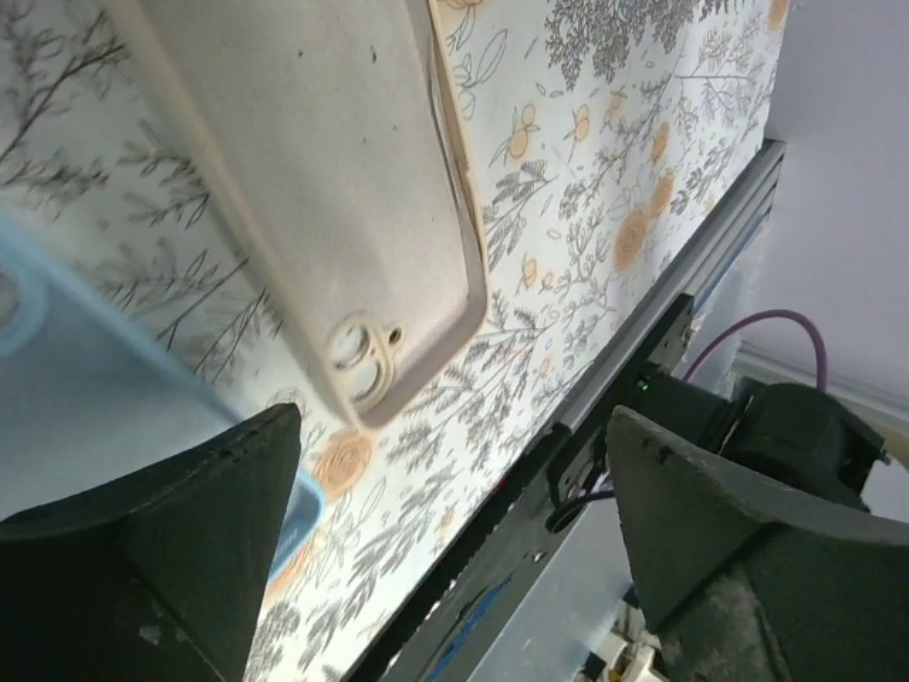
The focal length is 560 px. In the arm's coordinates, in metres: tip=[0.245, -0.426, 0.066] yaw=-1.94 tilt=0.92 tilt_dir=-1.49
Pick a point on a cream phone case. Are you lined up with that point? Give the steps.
Cream phone case: at (314, 112)
Going straight down, the gripper lands at: (327, 353)
Gap right in the picture: about 0.003 m
Gap up in the picture: about 0.072 m
Picture right, in the arm's axes = (cos(yaw), sin(yaw)) = (cos(-1.94), sin(-1.94)) = (-0.361, -0.933)
Picture up, in the arm's axes = (-sin(yaw), cos(yaw)) = (0.933, -0.361)
Move = gap right * picture right + gap up * picture up = 0.003 * (-0.361, -0.933) + 0.072 * (0.933, -0.361) = (0.066, -0.029) m
Target = tip + move = (0.245, -0.426) + (0.066, -0.029) = (0.311, -0.455) m
Distance to move = sqrt(0.066^2 + (-0.029)^2) = 0.072 m
Lined up (within 0.02 m)? 0.072 >= 0.02, so no
